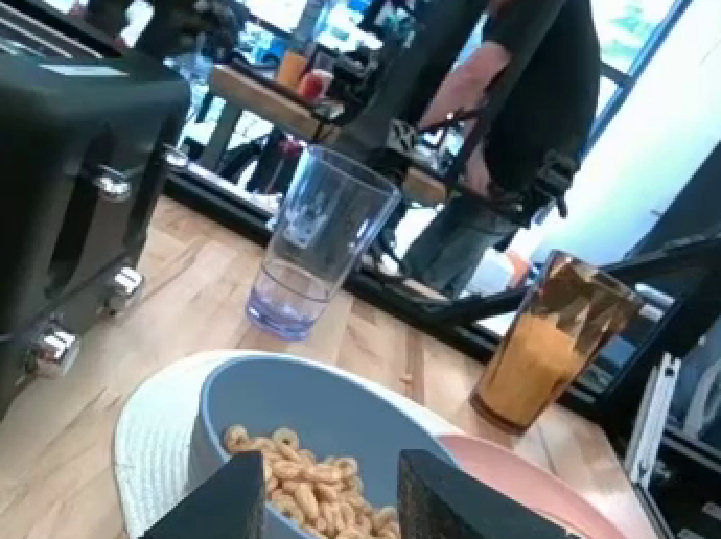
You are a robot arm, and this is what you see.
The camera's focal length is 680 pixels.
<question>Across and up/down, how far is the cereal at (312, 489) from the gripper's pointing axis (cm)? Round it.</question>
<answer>Go 1 centimetre right and 11 centimetres down.</answer>
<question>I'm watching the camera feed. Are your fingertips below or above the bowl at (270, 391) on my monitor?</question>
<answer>In the photo, the fingertips are below the bowl at (270, 391).</answer>
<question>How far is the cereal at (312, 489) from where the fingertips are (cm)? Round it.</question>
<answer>Approximately 22 centimetres.</answer>
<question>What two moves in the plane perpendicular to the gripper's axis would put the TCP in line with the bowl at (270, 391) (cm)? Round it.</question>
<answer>Shift 1 centimetre left and 8 centimetres down.</answer>
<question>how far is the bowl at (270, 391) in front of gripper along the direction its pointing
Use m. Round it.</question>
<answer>Approximately 0.25 metres.</answer>
